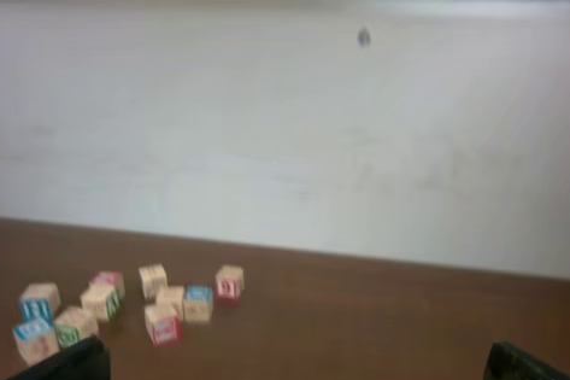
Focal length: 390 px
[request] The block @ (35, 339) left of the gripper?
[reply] yes
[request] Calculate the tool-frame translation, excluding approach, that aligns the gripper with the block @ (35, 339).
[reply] You'd move 0.27 m to the left and 0.21 m down.
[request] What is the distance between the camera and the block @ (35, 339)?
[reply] That's 0.39 m.
